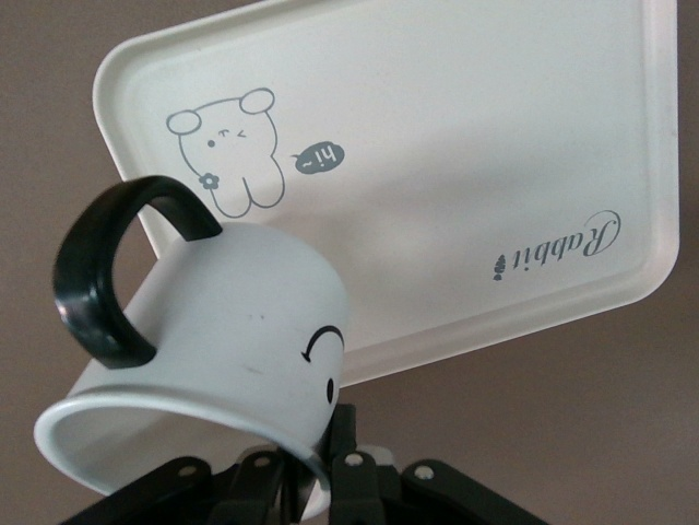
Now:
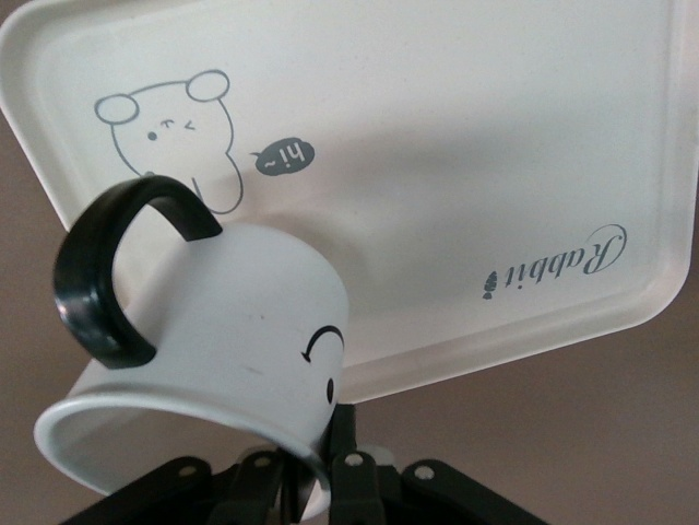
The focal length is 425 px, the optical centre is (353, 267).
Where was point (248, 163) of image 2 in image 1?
[289, 164]
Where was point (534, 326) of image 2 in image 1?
[541, 304]
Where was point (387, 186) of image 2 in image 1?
[406, 181]
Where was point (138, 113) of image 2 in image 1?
[200, 125]
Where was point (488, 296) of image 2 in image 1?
[498, 278]
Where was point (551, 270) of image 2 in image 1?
[553, 253]
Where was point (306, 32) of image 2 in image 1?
[336, 55]
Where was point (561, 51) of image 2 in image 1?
[550, 62]
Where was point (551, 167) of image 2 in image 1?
[547, 161]
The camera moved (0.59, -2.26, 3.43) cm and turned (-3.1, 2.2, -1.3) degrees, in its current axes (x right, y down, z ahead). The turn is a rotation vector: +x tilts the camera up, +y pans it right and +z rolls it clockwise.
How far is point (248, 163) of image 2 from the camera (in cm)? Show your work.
In image 1: (289, 164)
Lens distortion: small
Corrected for the turn = (289, 164) rotated by (3.1, -2.2, 1.3) degrees = (274, 137)
Shift in x = 274 - 248 = 26 px
Pixels from centre = 274 - 353 = -79 px
Depth = (focal length * move right - pixels from centre * move ahead) / shift = (425 * 0.59 - (-79) * 3.43) / 26 = (250.75 - (-270.97)) / 26 = 521.72 / 26 = 20.1 cm
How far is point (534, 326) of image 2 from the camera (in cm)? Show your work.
In image 1: (541, 304)
Lens distortion: small
Corrected for the turn = (541, 304) rotated by (3.1, -2.2, 1.3) degrees = (521, 284)
Shift in y = 284 - 326 = -42 px
Pixels from centre = 284 - 267 = 17 px
Depth = (focal length * move down - pixels from centre * move ahead) / shift = (425 * (-2.26) - 17 * 3.43) / (-42) = (-960.5 - 58.31) / (-42) = -1018.81 / (-42) = 24.3 cm
